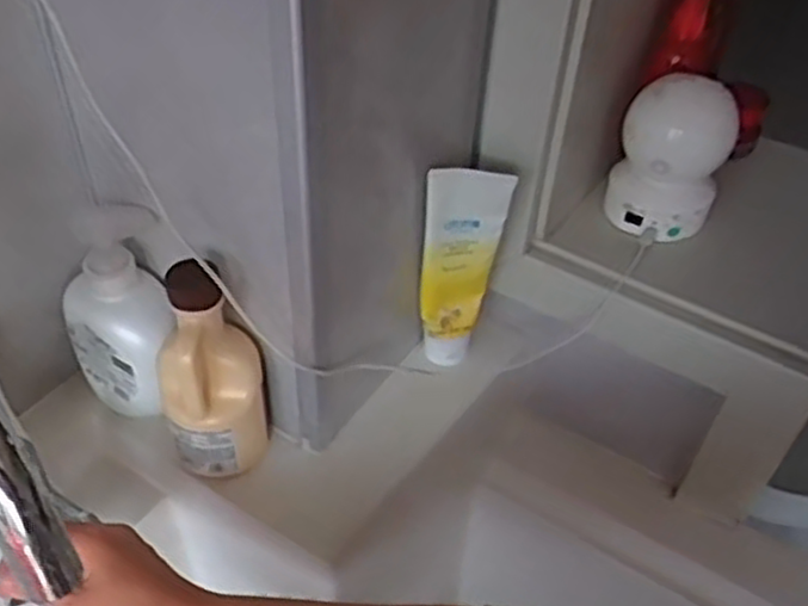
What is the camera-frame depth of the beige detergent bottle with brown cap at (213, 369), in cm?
57.5
